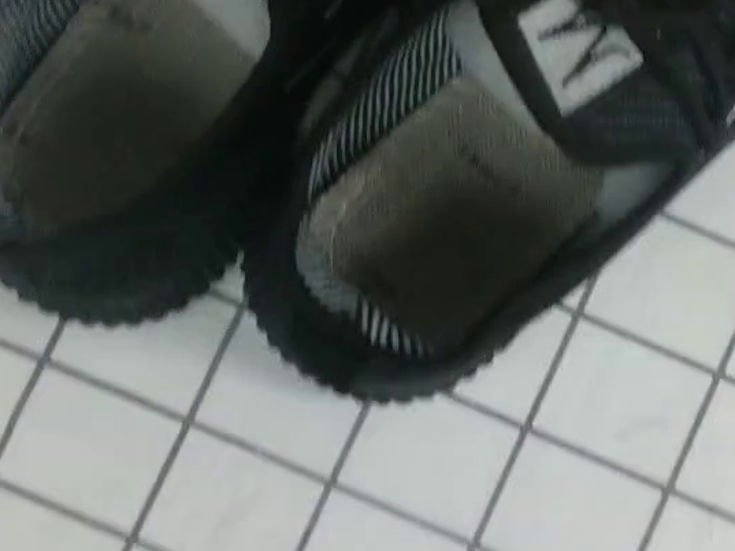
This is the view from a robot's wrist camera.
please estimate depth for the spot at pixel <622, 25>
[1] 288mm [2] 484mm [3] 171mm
[1]
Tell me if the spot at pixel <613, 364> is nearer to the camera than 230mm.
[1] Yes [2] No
[2]
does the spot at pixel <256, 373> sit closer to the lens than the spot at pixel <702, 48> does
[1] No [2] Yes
[1]
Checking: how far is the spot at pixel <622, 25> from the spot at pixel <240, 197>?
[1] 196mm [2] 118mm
[2]
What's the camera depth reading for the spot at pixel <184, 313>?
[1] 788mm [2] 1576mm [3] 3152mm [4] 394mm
[4]
